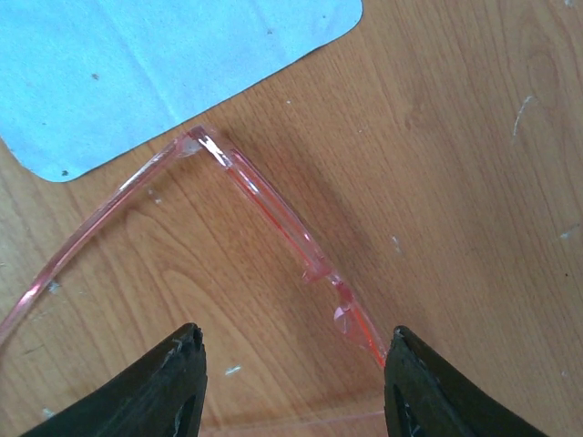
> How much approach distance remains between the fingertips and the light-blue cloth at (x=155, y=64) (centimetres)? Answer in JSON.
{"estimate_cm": 7}
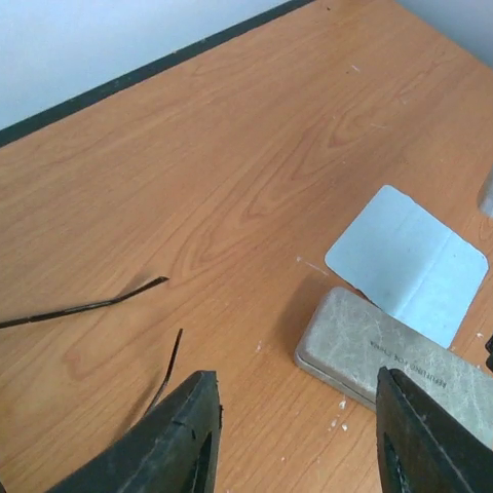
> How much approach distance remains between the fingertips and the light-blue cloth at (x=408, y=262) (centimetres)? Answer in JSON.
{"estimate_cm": 29}
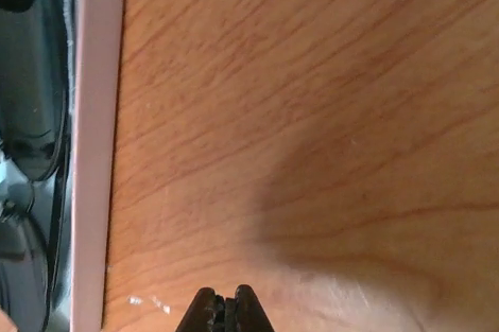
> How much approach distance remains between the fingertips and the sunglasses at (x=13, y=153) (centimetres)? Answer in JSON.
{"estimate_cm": 4}
